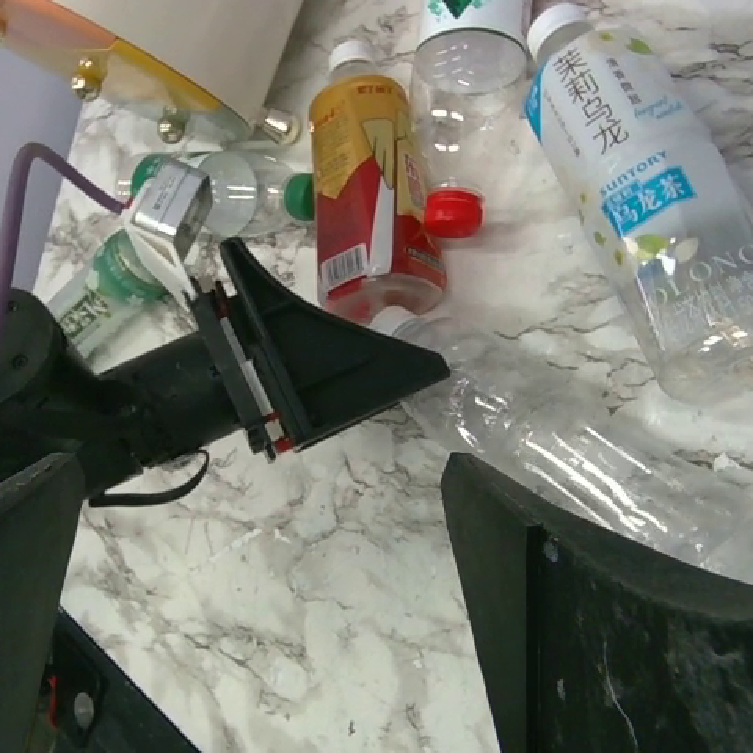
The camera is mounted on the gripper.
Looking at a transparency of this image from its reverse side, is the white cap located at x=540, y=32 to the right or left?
Left
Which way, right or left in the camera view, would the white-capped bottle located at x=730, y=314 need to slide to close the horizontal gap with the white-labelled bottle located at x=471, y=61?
Left
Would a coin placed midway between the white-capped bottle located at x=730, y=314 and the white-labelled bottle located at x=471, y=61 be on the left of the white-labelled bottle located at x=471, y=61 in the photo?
No
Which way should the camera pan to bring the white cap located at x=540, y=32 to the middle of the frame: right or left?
Right
